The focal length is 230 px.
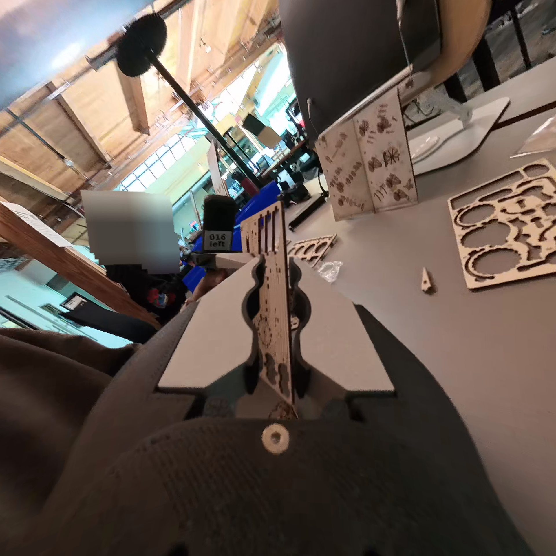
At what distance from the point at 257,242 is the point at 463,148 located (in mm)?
392

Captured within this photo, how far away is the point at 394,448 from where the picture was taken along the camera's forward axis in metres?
0.048

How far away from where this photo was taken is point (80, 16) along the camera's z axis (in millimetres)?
1786

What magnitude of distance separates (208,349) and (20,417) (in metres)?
0.358

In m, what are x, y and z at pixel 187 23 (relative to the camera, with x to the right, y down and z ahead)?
(-1.520, -4.291, 3.930)

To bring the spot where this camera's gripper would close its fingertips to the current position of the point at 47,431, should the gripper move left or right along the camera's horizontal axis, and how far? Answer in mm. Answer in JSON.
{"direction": "left", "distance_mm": 269}

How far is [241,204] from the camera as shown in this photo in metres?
4.103

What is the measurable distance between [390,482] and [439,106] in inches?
19.88

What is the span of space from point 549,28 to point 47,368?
3.832m

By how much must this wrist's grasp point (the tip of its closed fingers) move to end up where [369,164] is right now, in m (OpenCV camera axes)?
(0.158, -0.183, 0.251)

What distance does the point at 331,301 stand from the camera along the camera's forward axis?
3.75 inches

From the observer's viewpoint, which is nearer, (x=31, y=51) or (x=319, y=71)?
(x=319, y=71)

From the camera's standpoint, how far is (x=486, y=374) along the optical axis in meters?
0.166

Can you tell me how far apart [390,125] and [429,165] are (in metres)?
0.120

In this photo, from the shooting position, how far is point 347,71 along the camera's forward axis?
1.262 ft

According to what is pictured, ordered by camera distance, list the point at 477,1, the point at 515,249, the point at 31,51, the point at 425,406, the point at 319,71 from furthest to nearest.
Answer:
the point at 31,51, the point at 319,71, the point at 477,1, the point at 515,249, the point at 425,406

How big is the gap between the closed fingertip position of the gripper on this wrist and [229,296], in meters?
0.063

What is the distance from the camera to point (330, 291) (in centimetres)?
10.1

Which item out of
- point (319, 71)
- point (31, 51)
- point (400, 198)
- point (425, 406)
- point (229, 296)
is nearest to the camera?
point (425, 406)

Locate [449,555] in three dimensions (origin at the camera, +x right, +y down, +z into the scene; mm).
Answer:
(27, 44, 37)

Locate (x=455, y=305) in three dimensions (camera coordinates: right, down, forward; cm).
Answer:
(16.3, 2.5, 21.4)

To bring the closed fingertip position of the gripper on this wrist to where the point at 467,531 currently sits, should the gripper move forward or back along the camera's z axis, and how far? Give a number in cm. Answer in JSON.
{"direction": "back", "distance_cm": 11.4}

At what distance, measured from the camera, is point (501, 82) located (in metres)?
2.035

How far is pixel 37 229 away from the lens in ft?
5.276

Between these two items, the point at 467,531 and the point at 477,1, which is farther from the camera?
the point at 477,1

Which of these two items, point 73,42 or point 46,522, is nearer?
point 46,522

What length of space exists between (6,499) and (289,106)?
2634 millimetres
